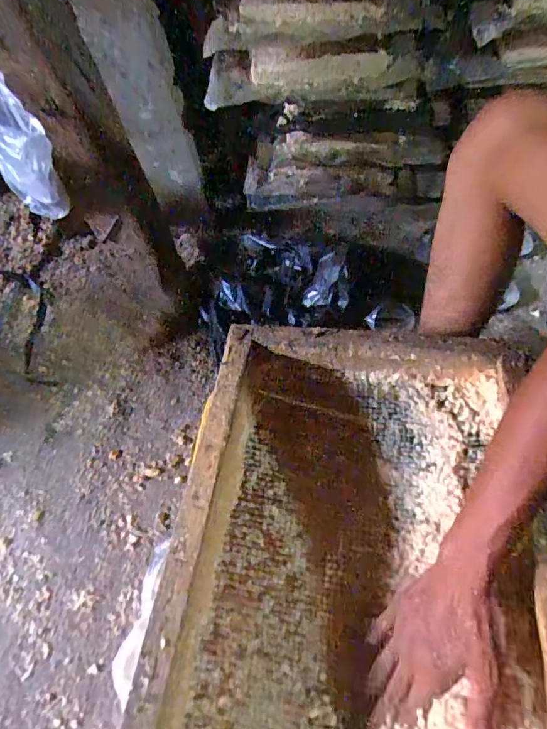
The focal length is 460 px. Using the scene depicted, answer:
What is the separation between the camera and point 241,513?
0.56m

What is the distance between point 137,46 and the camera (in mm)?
690

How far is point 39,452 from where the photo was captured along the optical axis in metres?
0.86

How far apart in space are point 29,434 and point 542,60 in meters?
1.07

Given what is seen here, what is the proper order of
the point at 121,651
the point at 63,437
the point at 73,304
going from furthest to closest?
the point at 73,304
the point at 63,437
the point at 121,651

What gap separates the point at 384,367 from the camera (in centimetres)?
61.3

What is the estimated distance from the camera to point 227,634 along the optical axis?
50.6 cm

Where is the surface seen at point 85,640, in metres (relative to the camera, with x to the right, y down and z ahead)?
(-0.262, 0.379, 0.708)

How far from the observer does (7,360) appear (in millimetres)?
971

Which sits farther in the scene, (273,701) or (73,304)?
(73,304)

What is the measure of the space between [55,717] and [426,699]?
1.635 feet

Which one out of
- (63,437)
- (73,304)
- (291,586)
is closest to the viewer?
(291,586)

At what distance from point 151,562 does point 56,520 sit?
190 mm

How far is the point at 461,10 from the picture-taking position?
51.9 centimetres

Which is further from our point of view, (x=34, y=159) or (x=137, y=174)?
(x=137, y=174)

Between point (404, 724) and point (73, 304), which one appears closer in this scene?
point (404, 724)

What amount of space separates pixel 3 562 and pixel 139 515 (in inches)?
8.27

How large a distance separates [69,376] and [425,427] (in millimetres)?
685

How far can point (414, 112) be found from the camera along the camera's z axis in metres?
0.73

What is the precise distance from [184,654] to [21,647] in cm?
36.6

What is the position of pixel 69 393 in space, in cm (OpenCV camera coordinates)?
(-39.1, 4.9, 91.4)

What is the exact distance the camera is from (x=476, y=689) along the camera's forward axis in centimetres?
41.9

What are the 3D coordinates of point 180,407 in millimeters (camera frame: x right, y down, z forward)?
(-172, 75, 881)
